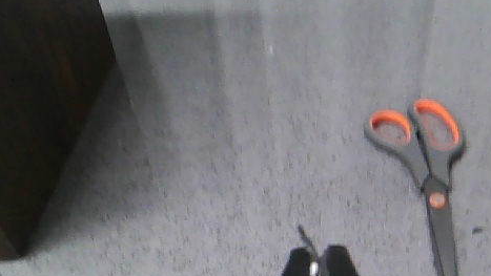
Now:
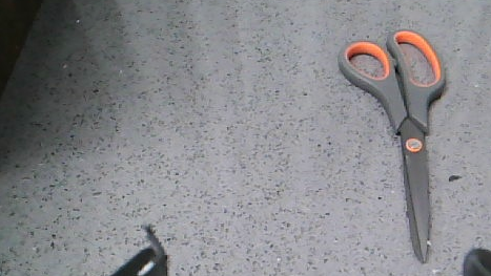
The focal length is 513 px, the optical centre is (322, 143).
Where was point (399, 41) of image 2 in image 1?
[419, 109]
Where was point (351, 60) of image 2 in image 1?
[375, 128]
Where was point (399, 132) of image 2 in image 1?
[422, 189]
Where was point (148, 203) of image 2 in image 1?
[193, 257]
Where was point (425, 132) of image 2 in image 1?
[447, 189]
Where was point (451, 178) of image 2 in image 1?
[475, 230]
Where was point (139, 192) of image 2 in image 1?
[184, 248]
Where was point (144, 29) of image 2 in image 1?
[189, 108]
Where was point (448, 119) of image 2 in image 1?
[469, 176]
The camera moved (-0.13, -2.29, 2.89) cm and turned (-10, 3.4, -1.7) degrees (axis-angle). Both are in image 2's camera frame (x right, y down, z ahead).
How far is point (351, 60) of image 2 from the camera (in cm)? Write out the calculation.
Same point in image 1: (375, 128)
Lens distortion: small
Corrected for the turn = (375, 128) rotated by (10, -3.4, 1.7) degrees = (347, 38)
Disparity in y = 38 - 60 = -22 px
Pixels from centre = 38 - 143 = -105 px
Depth = (focal length * move down - pixels from centre * move ahead) / disparity = (513 * (-2.29) - (-105) * 2.89) / (-22) = (-1174.77 - (-303.45)) / (-22) = -871.32 / (-22) = 39.6 cm
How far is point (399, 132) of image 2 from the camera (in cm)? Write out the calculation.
Same point in image 1: (422, 189)
Lens distortion: small
Corrected for the turn = (422, 189) rotated by (10, -3.4, 1.7) degrees = (391, 102)
Disparity in y = 102 - 132 = -30 px
Pixels from centre = 102 - 143 = -41 px
Depth = (focal length * move down - pixels from centre * move ahead) / disparity = (513 * (-2.29) - (-41) * 2.89) / (-30) = (-1174.77 - (-118.49)) / (-30) = -1056.28 / (-30) = 35.2 cm
